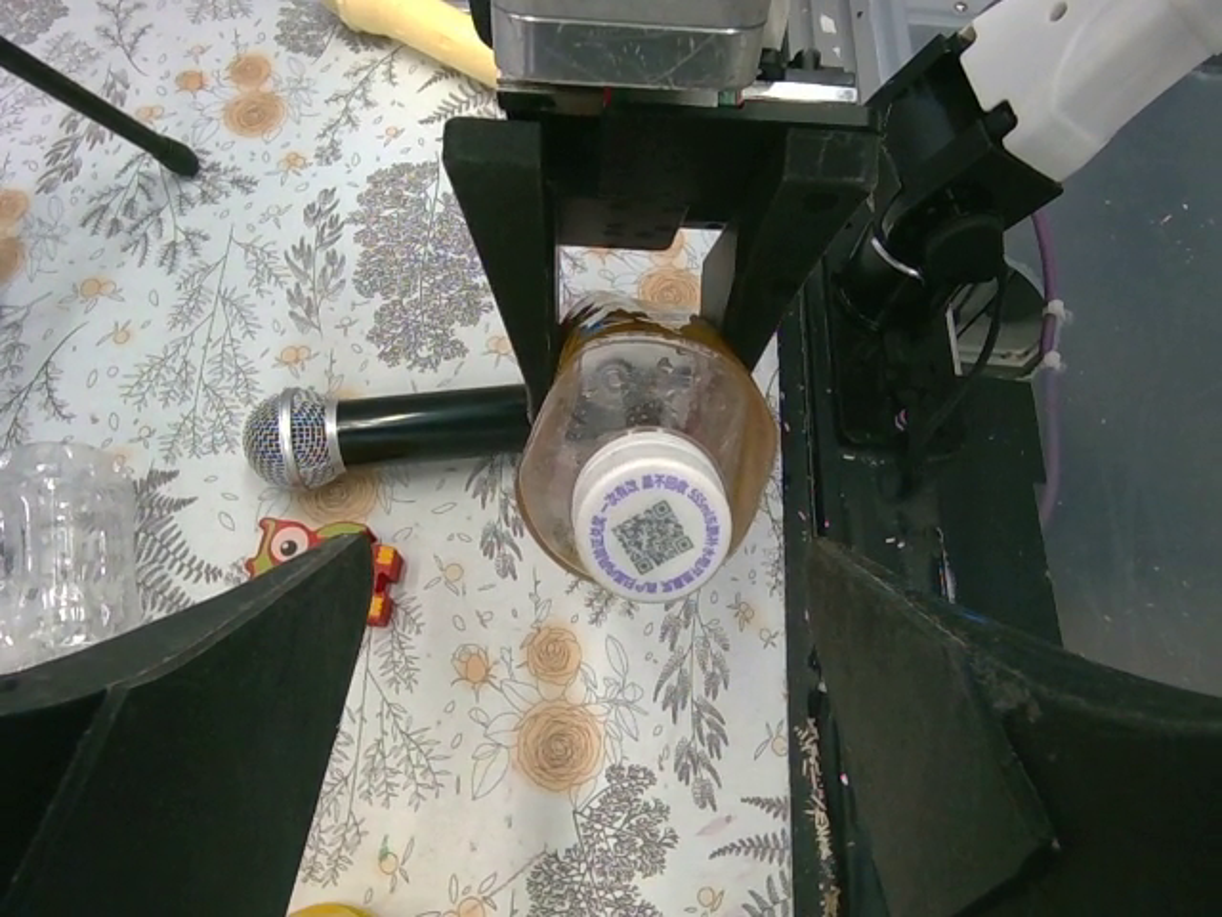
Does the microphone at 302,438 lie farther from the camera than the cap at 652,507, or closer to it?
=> farther
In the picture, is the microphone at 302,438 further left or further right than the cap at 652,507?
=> left
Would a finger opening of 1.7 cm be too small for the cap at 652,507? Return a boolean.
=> True
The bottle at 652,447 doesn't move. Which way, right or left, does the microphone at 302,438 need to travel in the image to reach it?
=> right
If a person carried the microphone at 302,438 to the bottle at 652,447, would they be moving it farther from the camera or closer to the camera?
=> closer
